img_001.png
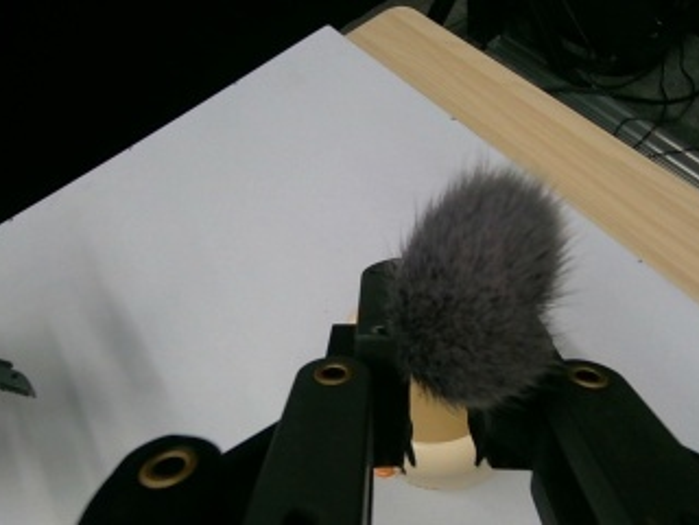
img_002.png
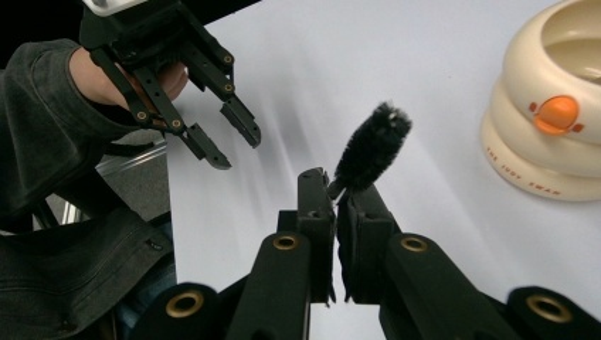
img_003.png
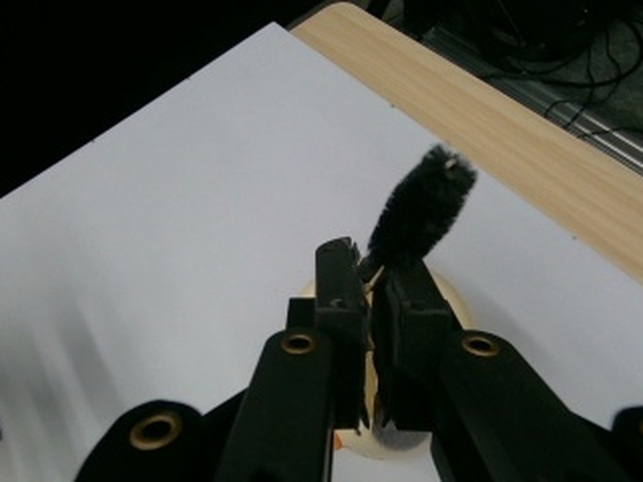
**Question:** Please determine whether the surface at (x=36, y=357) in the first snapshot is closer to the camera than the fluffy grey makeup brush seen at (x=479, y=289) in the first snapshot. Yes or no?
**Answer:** no

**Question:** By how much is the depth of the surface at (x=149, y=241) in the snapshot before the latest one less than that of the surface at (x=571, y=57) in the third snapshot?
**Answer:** 95.0 centimetres

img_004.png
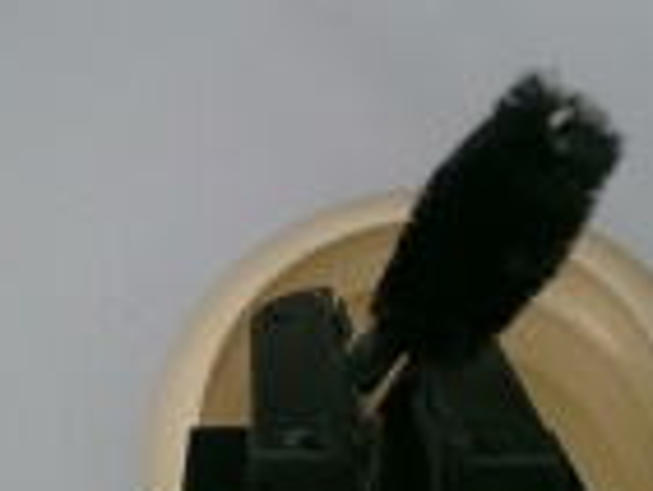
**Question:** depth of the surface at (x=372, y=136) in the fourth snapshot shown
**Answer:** 31.1 centimetres

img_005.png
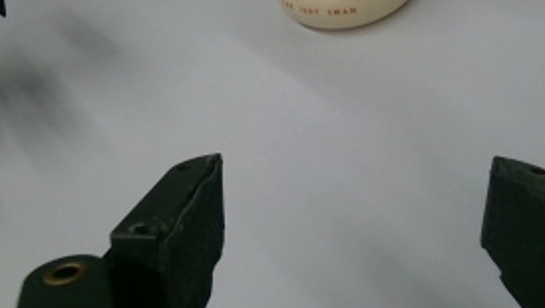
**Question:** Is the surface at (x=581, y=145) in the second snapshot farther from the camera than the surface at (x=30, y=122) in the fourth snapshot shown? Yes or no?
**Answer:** no

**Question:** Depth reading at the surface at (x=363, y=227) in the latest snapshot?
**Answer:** 19.5 centimetres

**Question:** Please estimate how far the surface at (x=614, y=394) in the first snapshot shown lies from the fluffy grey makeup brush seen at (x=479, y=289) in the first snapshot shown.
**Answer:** 2.5 centimetres

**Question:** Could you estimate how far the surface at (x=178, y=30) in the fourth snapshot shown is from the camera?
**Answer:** 34.0 centimetres

